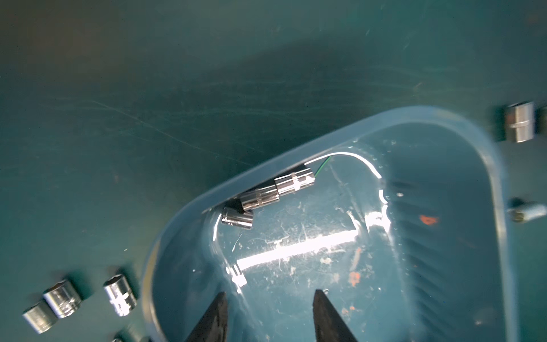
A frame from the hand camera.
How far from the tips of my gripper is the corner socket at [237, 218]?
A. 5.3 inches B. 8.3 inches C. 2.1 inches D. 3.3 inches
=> C
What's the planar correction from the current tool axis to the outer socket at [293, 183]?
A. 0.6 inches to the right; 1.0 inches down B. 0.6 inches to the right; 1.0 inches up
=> B
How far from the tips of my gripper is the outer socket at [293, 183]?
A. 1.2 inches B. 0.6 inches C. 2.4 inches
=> C
